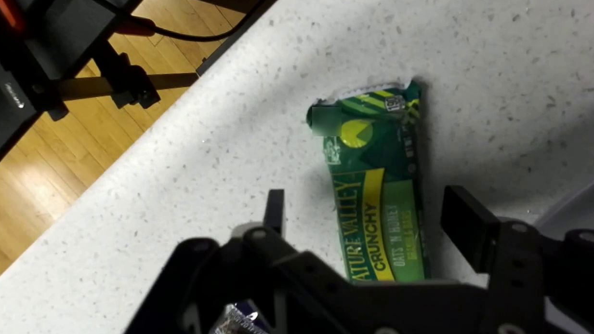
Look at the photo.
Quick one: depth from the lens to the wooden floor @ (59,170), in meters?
1.408 meters
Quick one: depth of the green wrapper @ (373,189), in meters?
0.159 meters
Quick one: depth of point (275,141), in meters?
0.185 meters
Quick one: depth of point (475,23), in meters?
0.151 meters
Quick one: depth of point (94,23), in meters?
0.277 meters
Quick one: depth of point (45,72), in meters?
0.294 meters
